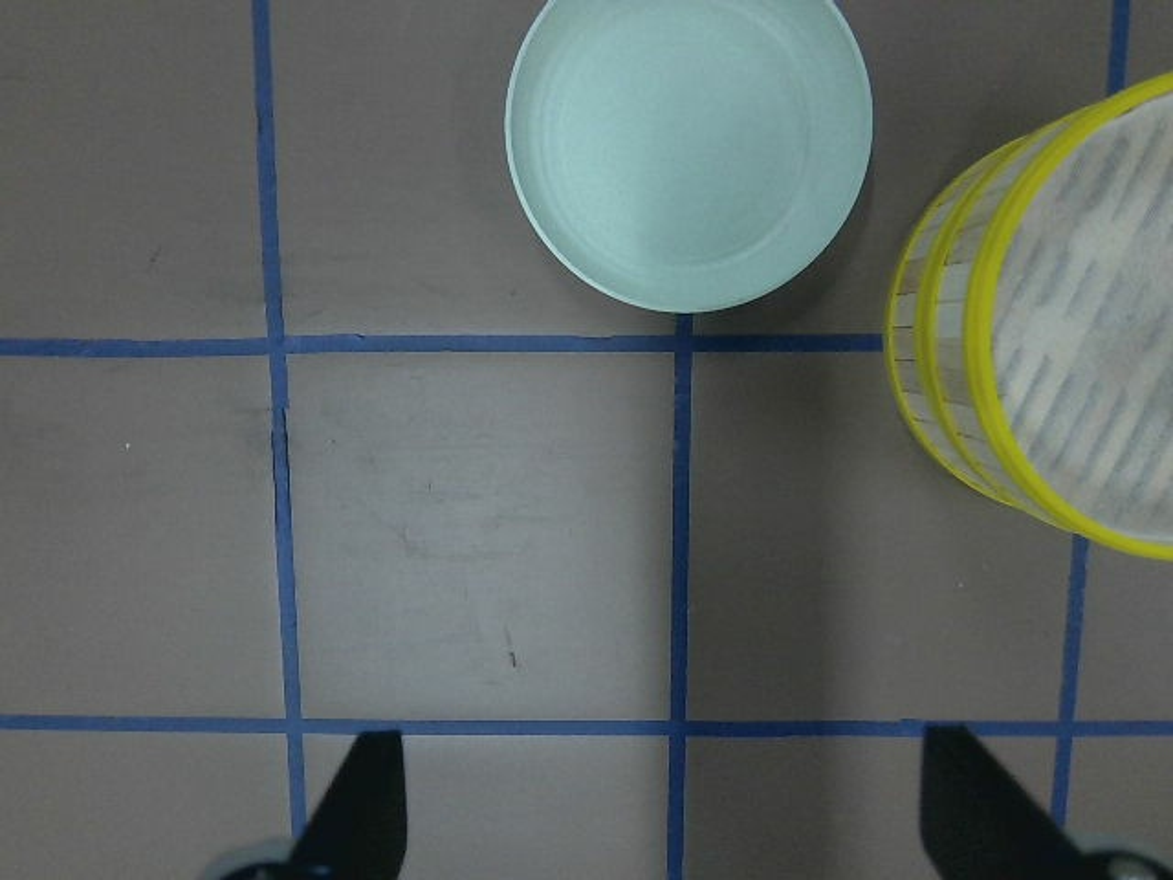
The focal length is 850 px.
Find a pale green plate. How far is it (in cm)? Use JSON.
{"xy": [690, 136], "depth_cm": 48.0}
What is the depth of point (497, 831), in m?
0.540
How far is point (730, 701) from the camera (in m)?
0.526
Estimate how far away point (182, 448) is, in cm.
51.2
